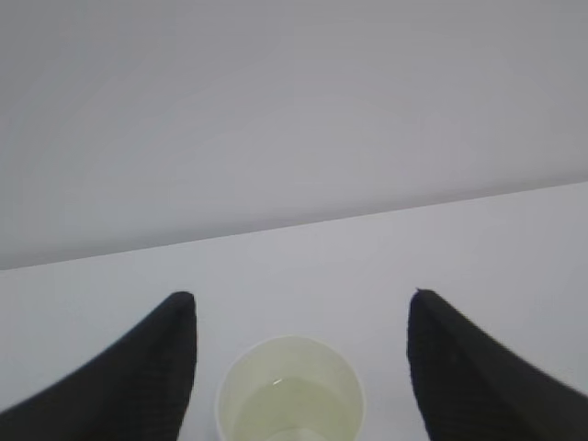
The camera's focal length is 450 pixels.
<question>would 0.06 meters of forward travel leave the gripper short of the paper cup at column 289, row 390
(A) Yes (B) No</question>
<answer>A</answer>
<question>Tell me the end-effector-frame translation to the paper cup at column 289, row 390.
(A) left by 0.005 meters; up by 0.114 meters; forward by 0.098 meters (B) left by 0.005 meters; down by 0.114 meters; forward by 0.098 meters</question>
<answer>B</answer>
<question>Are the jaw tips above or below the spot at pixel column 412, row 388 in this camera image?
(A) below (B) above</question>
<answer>B</answer>
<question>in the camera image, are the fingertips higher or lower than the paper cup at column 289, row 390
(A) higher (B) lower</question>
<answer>A</answer>
